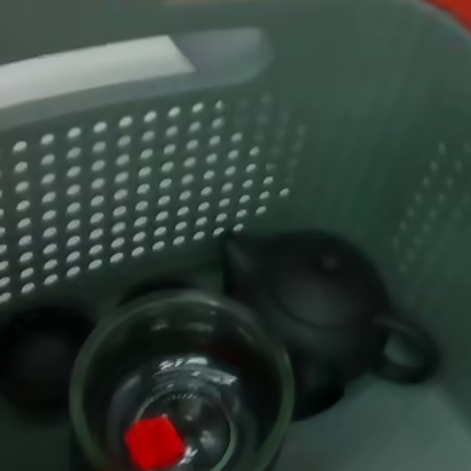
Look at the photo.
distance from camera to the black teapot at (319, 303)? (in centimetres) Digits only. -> 37.9
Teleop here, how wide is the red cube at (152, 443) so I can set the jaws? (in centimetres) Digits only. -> 2.0
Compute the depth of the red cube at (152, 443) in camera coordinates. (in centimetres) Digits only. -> 33.7
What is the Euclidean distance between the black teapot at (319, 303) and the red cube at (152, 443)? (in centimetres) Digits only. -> 9.2
